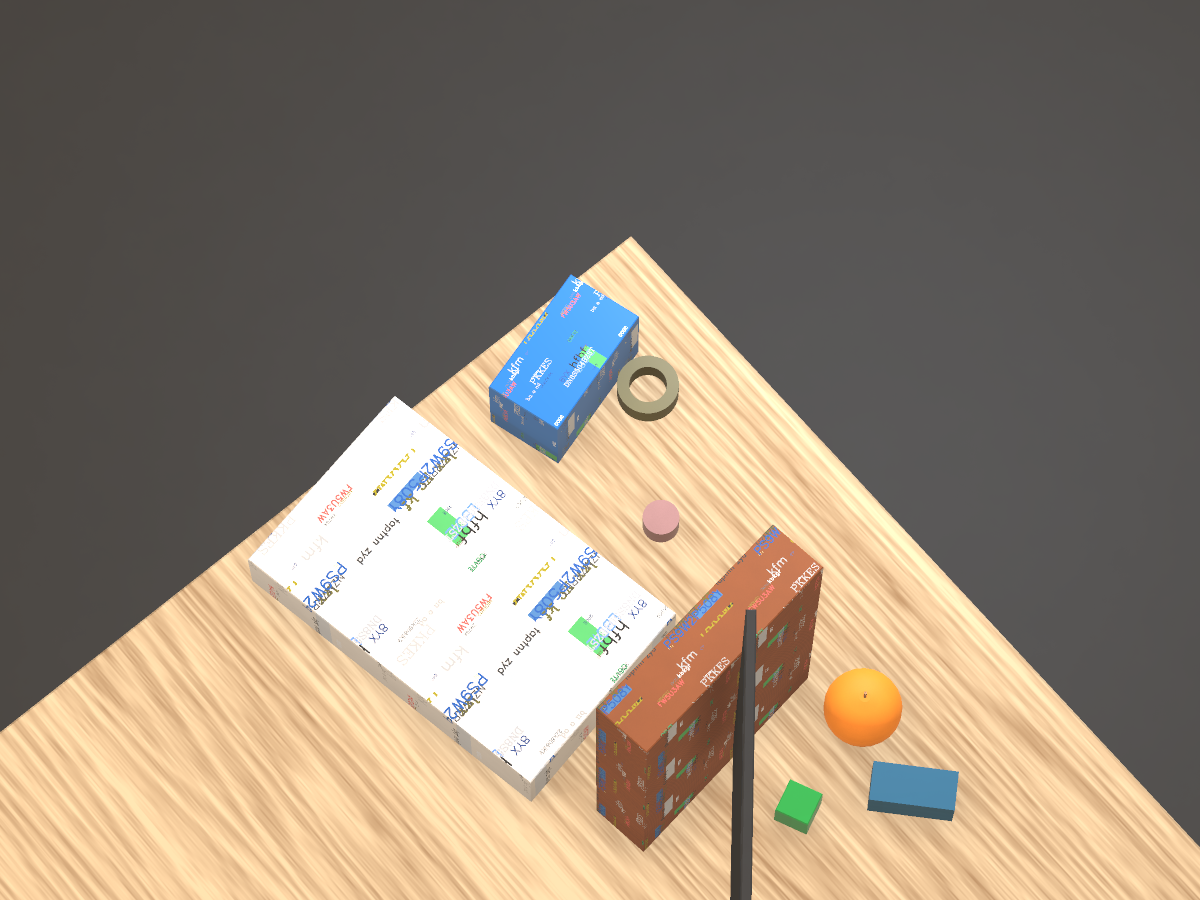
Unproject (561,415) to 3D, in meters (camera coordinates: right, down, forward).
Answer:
(-0.032, -0.029, 3.718)

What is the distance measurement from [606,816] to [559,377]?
367 mm

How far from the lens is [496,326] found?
4.552 meters

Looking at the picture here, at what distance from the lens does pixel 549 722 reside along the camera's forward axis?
11.982ft

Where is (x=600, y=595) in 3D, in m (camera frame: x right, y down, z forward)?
(0.000, 0.120, 3.690)

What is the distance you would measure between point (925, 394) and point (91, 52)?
93.7 cm

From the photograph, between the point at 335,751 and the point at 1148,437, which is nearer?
the point at 335,751

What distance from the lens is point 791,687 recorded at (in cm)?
369.3

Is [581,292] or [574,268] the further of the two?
[574,268]

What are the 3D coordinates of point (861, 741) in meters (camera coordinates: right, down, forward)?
(0.213, 0.238, 3.665)

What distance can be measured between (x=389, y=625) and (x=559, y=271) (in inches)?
37.73

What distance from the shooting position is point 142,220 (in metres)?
4.593

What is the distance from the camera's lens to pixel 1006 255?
180.28 inches

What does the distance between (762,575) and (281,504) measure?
1121 mm

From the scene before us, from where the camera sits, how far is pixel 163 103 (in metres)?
4.639

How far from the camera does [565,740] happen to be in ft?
11.965

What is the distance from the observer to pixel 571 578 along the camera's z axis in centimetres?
369.6

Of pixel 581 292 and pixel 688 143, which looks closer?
pixel 581 292

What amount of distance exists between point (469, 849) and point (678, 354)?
46.9 cm

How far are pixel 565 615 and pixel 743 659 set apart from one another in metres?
0.403

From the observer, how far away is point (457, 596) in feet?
12.107
